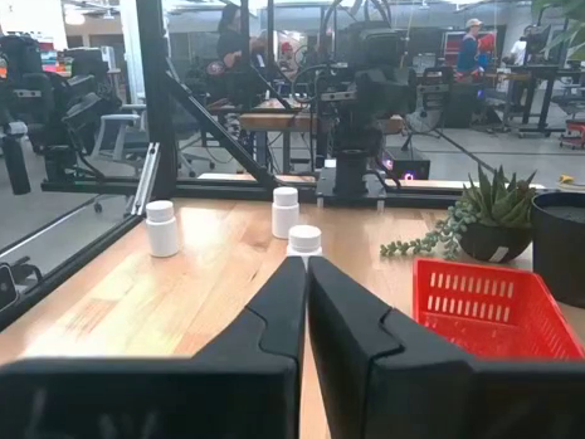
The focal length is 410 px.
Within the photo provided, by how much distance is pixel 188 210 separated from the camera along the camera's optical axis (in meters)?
0.73

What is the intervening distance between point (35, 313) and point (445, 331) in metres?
0.42

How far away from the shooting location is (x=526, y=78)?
387.9cm

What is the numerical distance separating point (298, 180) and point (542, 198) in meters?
0.45

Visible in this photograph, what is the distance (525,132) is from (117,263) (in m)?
4.49

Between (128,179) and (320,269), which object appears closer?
(320,269)

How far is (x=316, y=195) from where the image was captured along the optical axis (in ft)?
2.46

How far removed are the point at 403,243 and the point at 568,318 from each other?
203mm

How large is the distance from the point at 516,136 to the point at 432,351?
4811 millimetres

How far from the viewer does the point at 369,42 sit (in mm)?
562

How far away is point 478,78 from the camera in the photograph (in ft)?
12.59

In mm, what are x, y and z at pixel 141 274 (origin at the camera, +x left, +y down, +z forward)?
(191, 70, 505)

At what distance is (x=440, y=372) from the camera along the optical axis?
0.04m

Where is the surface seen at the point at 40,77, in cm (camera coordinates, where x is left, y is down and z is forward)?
(47.7, -27.0, 73.7)

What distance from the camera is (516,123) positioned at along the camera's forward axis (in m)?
4.07

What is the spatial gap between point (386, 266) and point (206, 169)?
51.8cm

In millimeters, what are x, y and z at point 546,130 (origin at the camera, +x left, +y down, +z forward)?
(-2450, -865, 4083)

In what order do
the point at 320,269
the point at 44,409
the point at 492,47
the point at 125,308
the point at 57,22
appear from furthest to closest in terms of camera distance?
1. the point at 492,47
2. the point at 57,22
3. the point at 125,308
4. the point at 320,269
5. the point at 44,409

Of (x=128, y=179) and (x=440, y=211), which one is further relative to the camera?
(x=128, y=179)

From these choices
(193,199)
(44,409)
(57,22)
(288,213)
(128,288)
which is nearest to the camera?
(44,409)

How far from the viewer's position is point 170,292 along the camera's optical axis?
46.7cm

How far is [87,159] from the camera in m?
0.87

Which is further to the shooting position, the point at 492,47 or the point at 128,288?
the point at 492,47
